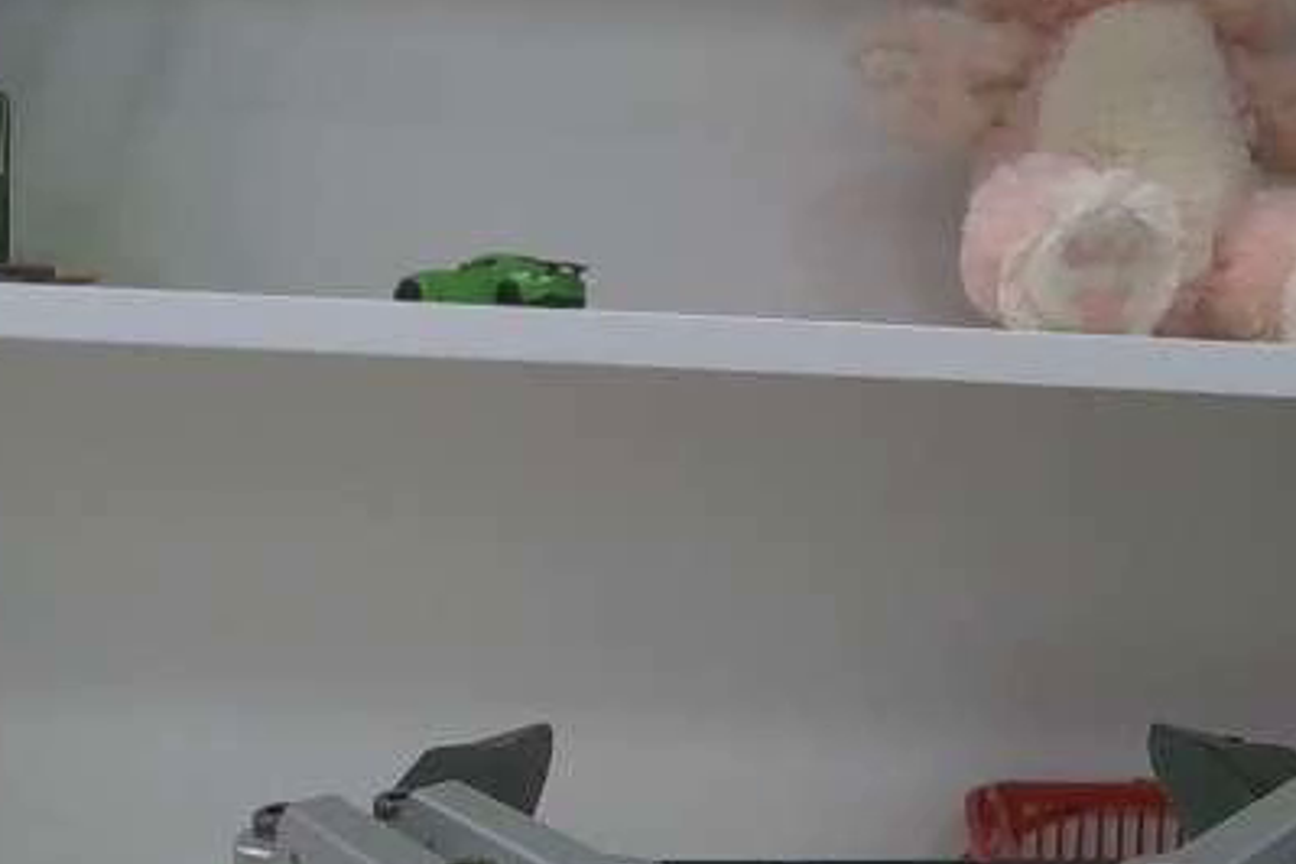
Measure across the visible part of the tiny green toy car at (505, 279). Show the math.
True size ~ 7.3 cm
Edges: (408, 276), (583, 282)
Size in the image = sqrt((583 - 408)**2 + (282 - 276)**2) = 175 px
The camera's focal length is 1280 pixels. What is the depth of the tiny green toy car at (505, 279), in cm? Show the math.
Depth = focal length * true size / size in the image = 1280 * 7.3 / 175 = 53.4 cm
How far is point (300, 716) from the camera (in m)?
0.674
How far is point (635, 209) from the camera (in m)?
0.661
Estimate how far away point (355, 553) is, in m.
0.669
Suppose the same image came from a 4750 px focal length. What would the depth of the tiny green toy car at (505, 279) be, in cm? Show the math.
Depth = focal length * true size / size in the image = 4750 * 7.3 / 175 = 198.1 cm
